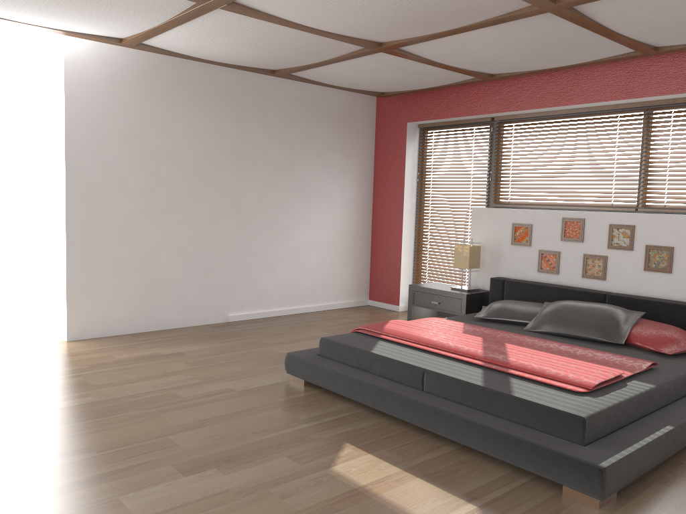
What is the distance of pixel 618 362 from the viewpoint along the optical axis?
3.43 metres

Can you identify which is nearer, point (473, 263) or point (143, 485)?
point (143, 485)

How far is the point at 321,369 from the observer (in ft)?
12.2

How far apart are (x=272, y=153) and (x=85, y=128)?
1826 millimetres

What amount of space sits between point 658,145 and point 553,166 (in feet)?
2.96

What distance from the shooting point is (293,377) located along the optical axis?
3.97 m

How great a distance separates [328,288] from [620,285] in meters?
3.05

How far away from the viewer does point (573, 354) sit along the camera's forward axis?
360 cm

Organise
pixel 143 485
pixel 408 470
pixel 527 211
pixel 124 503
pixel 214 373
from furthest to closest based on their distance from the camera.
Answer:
1. pixel 527 211
2. pixel 214 373
3. pixel 408 470
4. pixel 143 485
5. pixel 124 503

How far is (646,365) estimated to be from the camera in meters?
3.36

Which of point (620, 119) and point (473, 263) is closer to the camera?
point (620, 119)

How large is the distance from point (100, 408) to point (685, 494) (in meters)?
2.97

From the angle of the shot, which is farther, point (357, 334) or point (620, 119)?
point (620, 119)

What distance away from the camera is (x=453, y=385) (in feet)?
10.2

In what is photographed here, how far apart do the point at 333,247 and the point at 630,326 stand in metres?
3.37

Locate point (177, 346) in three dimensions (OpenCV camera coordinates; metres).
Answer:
(-1.34, 0.73, 4.82)

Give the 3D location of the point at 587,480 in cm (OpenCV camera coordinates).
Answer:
(99, 91, 241)

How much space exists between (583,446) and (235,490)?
4.95ft

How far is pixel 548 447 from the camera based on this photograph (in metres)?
2.56

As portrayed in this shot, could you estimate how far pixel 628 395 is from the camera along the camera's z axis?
2.92 metres

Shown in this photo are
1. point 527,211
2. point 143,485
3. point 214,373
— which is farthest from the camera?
point 527,211

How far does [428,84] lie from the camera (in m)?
5.65

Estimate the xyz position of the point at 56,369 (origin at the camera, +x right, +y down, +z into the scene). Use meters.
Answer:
(-1.97, 0.77, 4.09)
